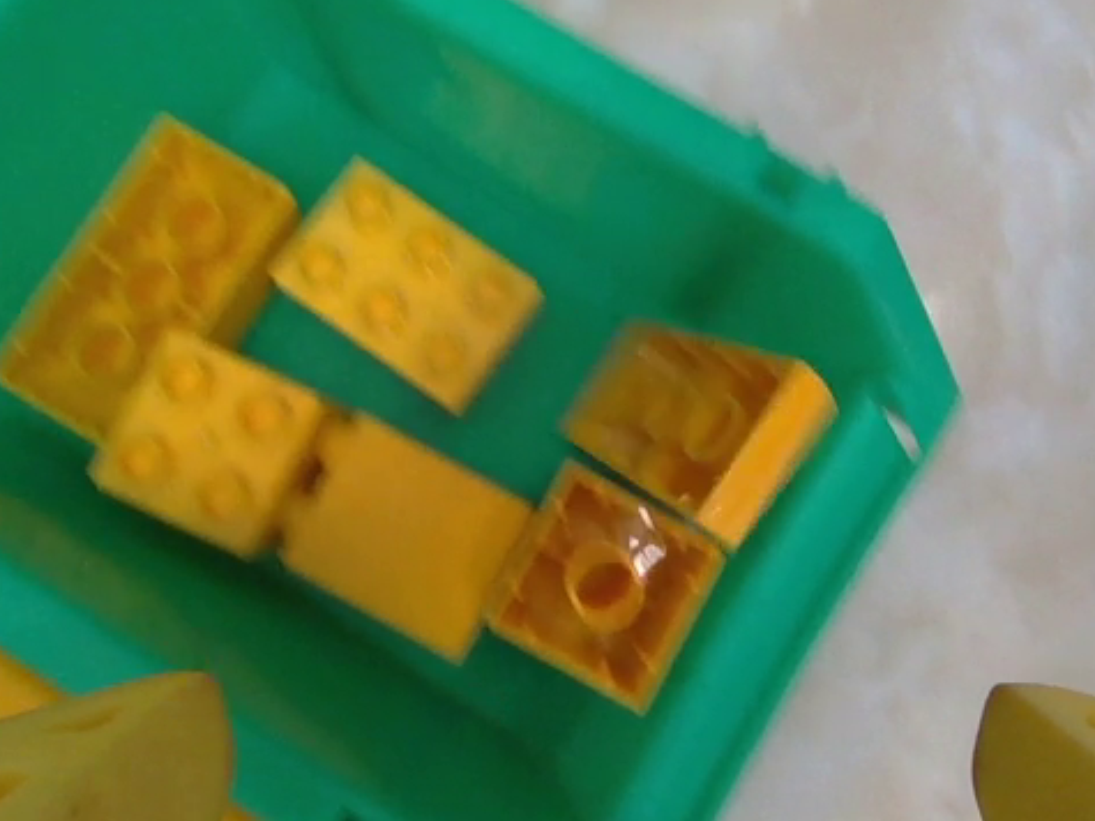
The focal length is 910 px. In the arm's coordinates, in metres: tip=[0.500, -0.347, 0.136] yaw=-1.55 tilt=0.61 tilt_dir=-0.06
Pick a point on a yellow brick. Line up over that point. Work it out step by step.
Yellow brick: at (397, 277)
Where the gripper would land: (580, 647)
Gap right in the image: about -0.039 m
Gap up in the image: about 0.072 m
Image right, in the arm's axes = (cos(yaw), sin(yaw)) = (cos(-1.55), sin(-1.55)) = (0.021, -1.000)
Image up, in the arm's axes = (-sin(yaw), cos(yaw)) = (1.000, 0.021)
Move = gap right * image right + gap up * image up = -0.039 * (0.021, -1.000) + 0.072 * (1.000, 0.021) = (0.071, 0.041) m
New position = tip + move = (0.500, -0.347) + (0.071, 0.041) = (0.571, -0.306) m
Distance to move = sqrt(0.071^2 + 0.041^2) = 0.082 m
Already lined up (within 0.02 m)? 0.082 >= 0.02, so no
